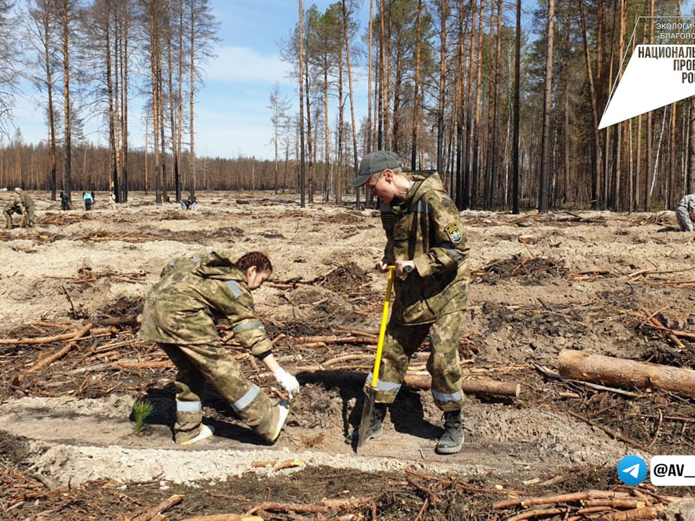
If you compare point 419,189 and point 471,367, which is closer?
point 419,189

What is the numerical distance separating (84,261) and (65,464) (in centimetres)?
826

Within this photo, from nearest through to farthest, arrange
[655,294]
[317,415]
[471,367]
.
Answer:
[317,415], [471,367], [655,294]

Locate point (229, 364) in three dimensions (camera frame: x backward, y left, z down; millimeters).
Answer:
(-4025, 878, 780)

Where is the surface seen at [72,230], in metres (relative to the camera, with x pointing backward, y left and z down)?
(-18.39, 9.43, -1.03)

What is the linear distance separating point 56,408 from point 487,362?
429 cm

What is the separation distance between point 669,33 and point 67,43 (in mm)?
33050

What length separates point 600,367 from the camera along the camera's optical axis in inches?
196

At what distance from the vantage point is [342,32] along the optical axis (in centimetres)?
3516

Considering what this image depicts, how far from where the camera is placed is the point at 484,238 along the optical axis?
15947mm

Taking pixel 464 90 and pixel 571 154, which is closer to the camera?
pixel 464 90

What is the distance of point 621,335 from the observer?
6.48 metres

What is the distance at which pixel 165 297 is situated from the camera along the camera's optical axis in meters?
3.93

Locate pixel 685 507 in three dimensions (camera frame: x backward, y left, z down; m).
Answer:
(-3.03, -1.88, 1.37)

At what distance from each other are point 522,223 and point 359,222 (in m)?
6.20

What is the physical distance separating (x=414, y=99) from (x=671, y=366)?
28.6 m

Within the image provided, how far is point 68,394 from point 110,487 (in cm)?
204

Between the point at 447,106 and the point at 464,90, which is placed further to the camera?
the point at 447,106

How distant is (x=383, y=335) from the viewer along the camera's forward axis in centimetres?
416

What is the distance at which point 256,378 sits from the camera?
5415mm

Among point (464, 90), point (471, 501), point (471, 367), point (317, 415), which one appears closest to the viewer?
point (471, 501)

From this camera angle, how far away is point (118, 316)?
7650mm

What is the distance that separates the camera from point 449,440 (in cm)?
410
